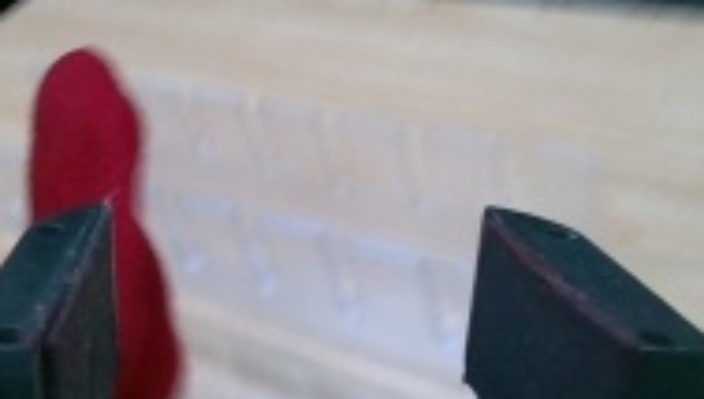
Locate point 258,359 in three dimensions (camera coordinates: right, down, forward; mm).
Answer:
(-40, 67, 336)

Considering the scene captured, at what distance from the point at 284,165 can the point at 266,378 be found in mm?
107

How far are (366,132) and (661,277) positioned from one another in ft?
0.433

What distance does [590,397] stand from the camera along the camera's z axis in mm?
83

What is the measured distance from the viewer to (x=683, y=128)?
41.5cm

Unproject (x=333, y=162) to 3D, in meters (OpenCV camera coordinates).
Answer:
(-0.010, -0.017, 0.371)

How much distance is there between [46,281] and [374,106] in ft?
1.280

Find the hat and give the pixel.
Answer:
(94, 169)

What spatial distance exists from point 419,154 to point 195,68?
228 millimetres

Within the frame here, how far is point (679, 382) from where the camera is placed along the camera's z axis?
7.8 cm

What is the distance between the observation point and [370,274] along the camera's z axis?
29.2cm

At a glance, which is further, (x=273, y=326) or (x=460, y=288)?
(x=273, y=326)

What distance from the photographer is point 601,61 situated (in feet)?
1.526

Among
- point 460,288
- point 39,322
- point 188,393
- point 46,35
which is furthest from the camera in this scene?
point 46,35

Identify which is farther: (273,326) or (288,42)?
(288,42)

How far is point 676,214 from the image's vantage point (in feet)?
1.219

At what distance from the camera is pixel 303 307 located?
32.8cm

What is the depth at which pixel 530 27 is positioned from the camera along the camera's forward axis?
0.501 metres
